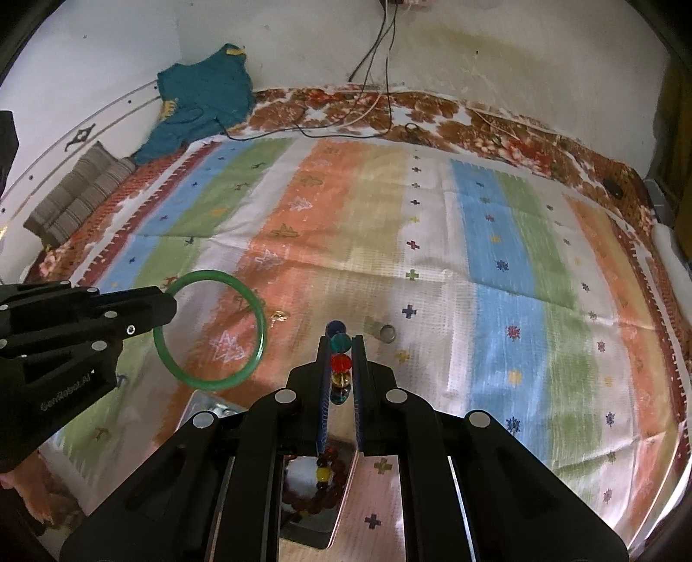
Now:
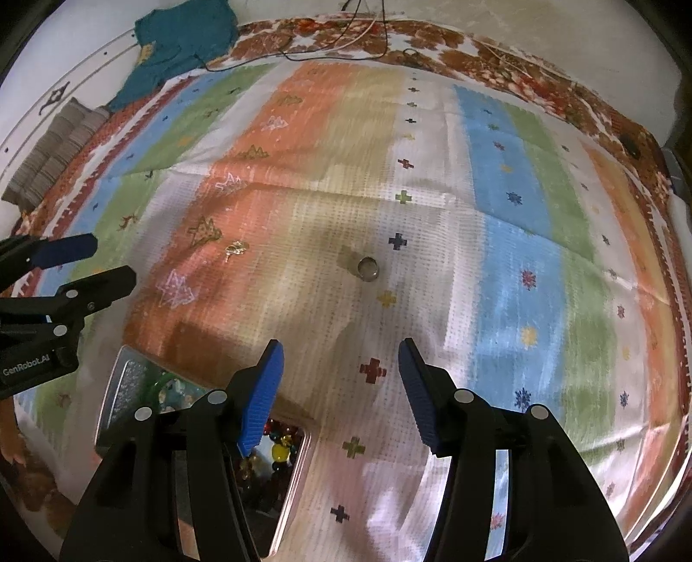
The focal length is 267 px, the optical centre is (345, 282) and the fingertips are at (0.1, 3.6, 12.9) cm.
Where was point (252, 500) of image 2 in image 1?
[296, 516]
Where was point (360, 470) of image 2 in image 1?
[388, 483]
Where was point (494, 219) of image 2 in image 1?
[484, 287]
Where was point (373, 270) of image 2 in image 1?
[391, 335]
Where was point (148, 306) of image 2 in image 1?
[202, 359]
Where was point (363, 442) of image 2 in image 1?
[390, 461]
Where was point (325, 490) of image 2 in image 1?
[360, 503]
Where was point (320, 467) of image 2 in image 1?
[356, 486]
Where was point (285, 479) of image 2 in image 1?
[327, 497]
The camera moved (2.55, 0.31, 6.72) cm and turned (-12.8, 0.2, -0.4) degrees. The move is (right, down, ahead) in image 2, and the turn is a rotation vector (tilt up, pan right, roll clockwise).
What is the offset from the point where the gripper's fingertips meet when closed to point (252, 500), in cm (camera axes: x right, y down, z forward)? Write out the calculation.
Same point in image 1: (296, 516)
Lens distortion: too large to triangulate
Depth ≈ 13.9 cm
Right of the camera ≈ -6.9 cm
Down from the camera ≈ 16.2 cm
From the fingertips = (right, down, depth) - fingertips = (-6.9, 16.2, 13.9) - (0.1, 3.6, 12.9) = (-7.0, 12.6, 1.0) cm
Between the fingers? no
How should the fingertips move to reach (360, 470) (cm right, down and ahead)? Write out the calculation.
Same point in image 1: (388, 483)
Lens distortion: too large to triangulate
Depth ≈ 14.9 cm
Right of the camera ≈ 1.0 cm
Down from the camera ≈ 12.8 cm
From the fingertips = (right, down, depth) - fingertips = (1.0, 12.8, 14.9) - (0.1, 3.6, 12.9) = (0.9, 9.2, 2.0) cm
Between the fingers? no
